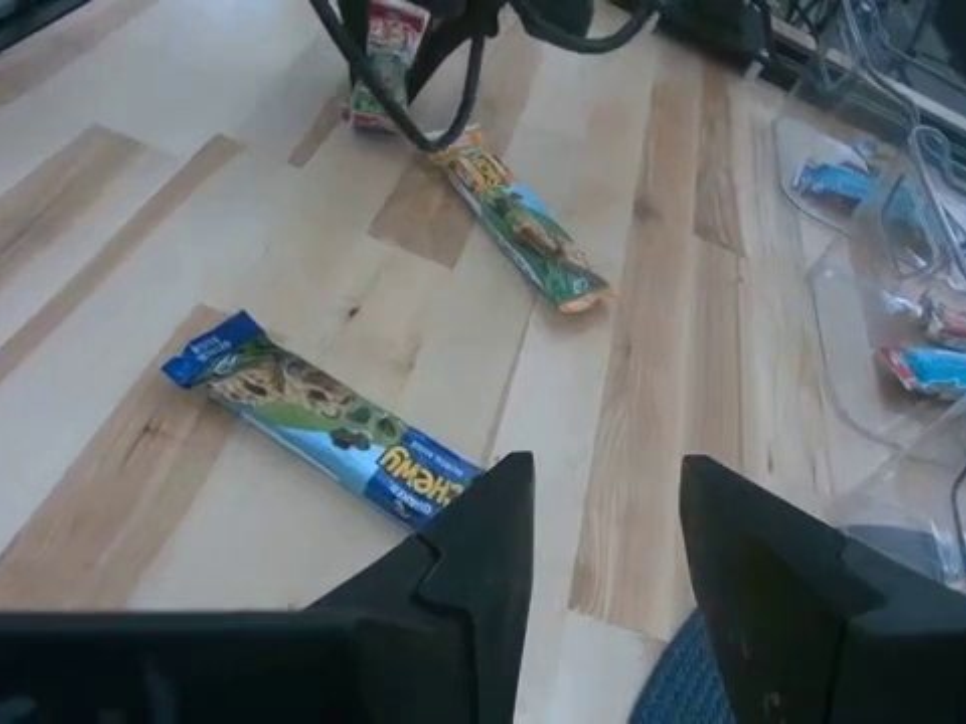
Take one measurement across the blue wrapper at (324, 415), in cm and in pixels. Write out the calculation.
Physical span ≈ 3.0 cm
Edge pixels: (299, 453), (345, 384)
Span in the image = √((345 − 299)² + (453 − 384)²) = 83 px
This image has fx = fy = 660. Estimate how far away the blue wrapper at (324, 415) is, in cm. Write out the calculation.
Depth = focal length × physical span / span in the image = 660 × 3.0 / 83 = 23.9 cm
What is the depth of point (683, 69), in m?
0.573
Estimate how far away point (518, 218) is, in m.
0.345
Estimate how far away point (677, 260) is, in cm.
40.4
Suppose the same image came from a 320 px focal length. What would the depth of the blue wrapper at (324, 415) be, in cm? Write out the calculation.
Depth = focal length × physical span / span in the image = 320 × 3.0 / 83 = 11.6 cm
